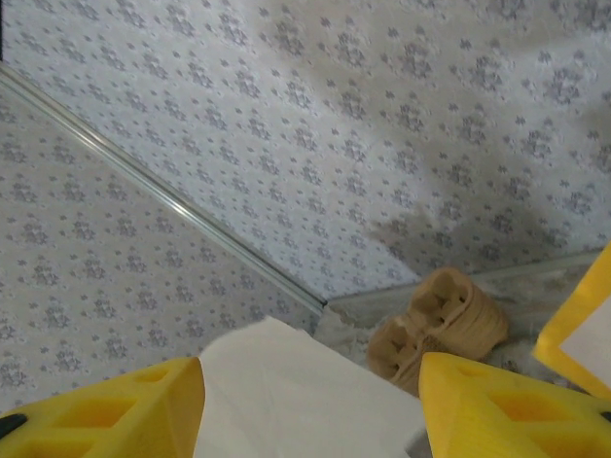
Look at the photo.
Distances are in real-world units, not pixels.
1. distance from pixel column 433, row 26 to pixel column 230, row 115?
That's roughly 14.5 in.
2. Which one is deeper in the image, pixel column 576, row 159 or pixel column 440, row 350?
Pixel column 440, row 350.
3. Depth comparison between pixel column 563, row 299 and pixel column 53, row 272: which is farther?
I think pixel column 53, row 272.
4. Which is closer: pixel column 230, row 115, pixel column 433, row 26?
Pixel column 433, row 26, by the look of it.
5. Has pixel column 558, row 273 got more than 46 in of space between it and the camera?
No.
6. Could you tell me how far apart pixel column 563, row 299 and pixel column 53, row 272 really are?
36.7 in or so.
